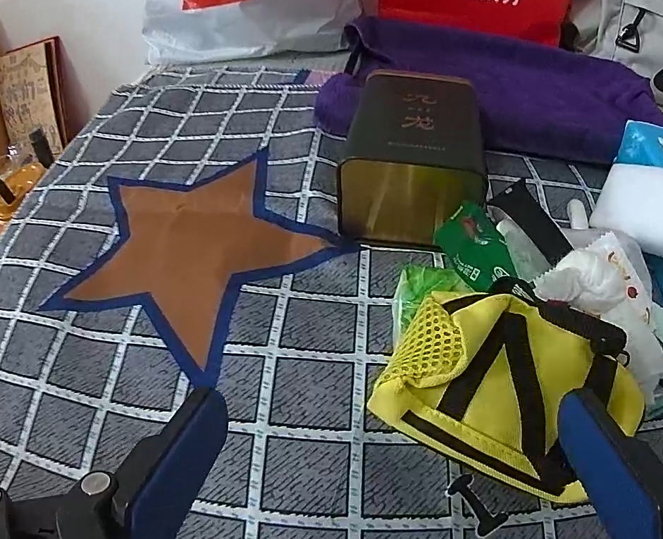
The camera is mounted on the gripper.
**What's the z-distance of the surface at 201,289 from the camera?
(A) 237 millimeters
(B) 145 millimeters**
(A) 237 millimeters

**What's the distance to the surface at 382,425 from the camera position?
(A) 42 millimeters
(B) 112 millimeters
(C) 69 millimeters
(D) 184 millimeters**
(D) 184 millimeters

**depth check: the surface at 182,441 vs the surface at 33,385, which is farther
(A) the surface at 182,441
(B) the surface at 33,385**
(B) the surface at 33,385

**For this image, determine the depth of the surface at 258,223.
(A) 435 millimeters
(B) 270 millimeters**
(B) 270 millimeters

